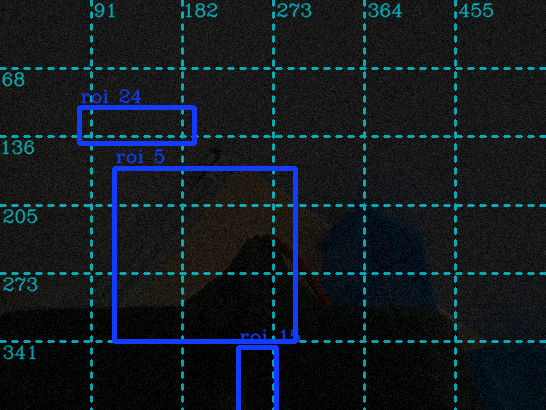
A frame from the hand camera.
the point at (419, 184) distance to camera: 553mm
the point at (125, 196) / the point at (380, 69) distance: 372mm
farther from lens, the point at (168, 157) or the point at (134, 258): the point at (134, 258)
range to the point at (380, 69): 461mm
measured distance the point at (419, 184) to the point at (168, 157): 403mm
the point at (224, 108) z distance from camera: 482mm
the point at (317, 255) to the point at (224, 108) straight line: 294mm
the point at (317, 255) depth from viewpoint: 594mm
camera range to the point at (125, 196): 303mm
